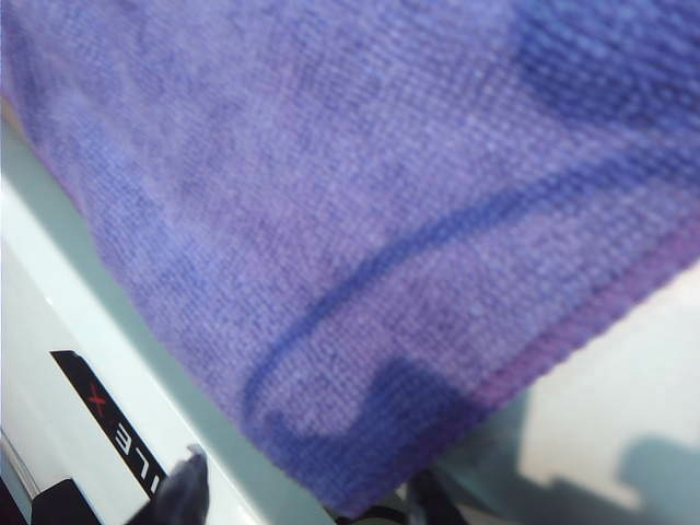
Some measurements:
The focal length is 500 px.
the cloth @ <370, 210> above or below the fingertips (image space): above
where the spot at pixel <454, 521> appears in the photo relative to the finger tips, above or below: below
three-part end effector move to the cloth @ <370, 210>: right by 1 cm; up by 4 cm; forward by 2 cm
